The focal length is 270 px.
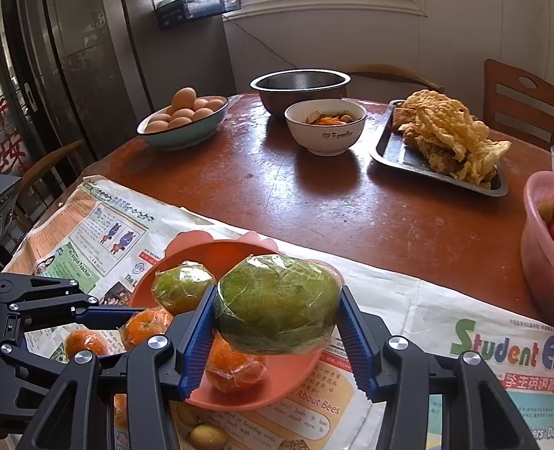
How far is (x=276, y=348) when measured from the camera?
0.093 metres

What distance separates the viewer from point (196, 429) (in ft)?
0.401

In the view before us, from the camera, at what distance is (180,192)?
34.2 cm

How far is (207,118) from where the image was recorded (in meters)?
0.407

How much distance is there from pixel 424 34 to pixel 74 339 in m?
1.305

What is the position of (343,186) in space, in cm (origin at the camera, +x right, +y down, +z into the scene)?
(8.0, -4.6, 30.8)

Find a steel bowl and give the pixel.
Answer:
[300,87]

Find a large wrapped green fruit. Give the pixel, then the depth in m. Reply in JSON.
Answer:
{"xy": [278, 302], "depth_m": 0.092}

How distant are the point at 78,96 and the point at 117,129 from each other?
0.315 meters

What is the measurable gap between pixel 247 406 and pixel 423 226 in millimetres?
233

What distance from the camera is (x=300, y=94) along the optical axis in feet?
1.283

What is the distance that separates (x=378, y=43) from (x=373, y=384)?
1201mm

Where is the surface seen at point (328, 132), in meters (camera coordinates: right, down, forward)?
(0.064, -0.114, 0.308)

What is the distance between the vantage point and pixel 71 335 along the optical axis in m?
0.156

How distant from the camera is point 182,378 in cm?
6.6

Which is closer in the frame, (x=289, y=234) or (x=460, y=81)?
(x=289, y=234)

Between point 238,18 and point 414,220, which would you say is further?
point 238,18

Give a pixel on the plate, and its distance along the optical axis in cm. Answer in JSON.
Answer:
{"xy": [238, 399], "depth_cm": 13.8}

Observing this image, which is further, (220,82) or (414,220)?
(220,82)

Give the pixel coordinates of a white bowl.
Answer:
[326,124]

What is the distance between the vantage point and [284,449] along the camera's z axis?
123 millimetres
